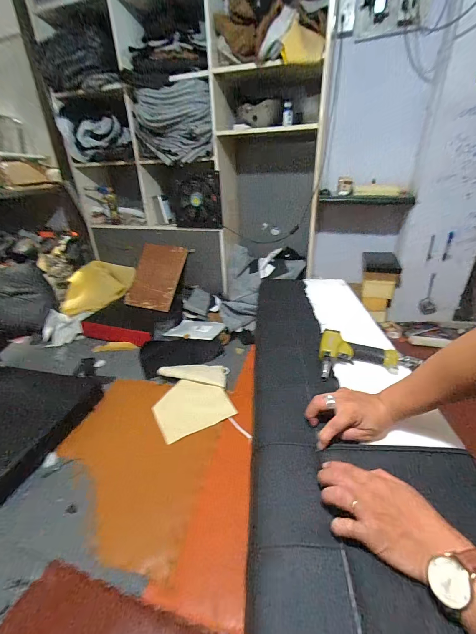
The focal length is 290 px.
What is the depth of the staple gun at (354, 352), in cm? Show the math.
Edge pixels: (321, 365), (398, 353)
True span ≈ 17.6 cm
Apparent span = √((398 - 321)² + (365 - 353)²) = 78 px
Distance = focal length × true span / apparent span = 290 × 17.6 / 78 = 65.4 cm
